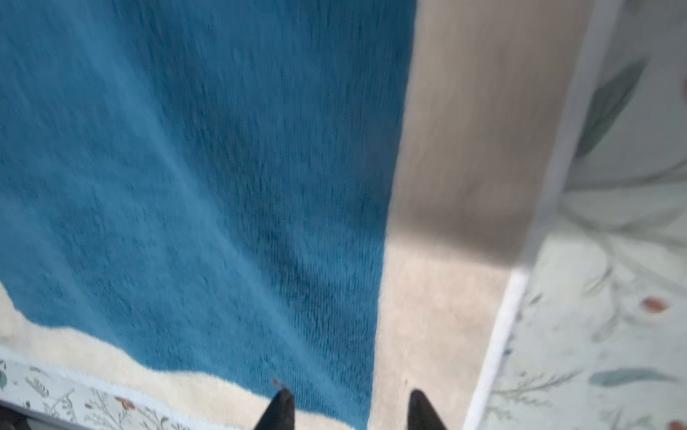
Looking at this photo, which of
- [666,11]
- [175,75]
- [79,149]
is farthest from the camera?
[79,149]

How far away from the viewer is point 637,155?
10.3 cm

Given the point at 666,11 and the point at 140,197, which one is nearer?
the point at 666,11

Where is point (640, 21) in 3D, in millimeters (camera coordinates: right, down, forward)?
(84, -51, 92)

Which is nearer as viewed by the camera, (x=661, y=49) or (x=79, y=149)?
(x=661, y=49)

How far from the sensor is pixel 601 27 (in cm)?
9.5

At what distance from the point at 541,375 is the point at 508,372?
1.3 centimetres

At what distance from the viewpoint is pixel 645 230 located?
11.0cm

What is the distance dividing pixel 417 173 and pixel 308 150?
0.135ft

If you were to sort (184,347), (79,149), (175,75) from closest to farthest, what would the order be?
(175,75) < (79,149) < (184,347)

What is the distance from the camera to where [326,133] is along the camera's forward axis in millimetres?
119

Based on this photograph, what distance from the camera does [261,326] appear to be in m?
0.160

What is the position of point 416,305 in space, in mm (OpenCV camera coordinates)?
(33, 38, 147)

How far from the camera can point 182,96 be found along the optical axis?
4.88 inches

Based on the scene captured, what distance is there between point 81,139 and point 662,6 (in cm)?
20.5

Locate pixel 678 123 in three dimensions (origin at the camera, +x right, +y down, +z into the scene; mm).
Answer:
(101, -26, 97)

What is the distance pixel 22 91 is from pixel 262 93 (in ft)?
0.352

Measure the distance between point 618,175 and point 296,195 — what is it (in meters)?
0.111

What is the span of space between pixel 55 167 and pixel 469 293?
18.8 cm

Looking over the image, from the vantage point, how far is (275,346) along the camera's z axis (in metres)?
0.164

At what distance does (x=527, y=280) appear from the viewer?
129 mm

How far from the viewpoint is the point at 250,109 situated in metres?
0.120

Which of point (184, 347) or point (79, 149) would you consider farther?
point (184, 347)
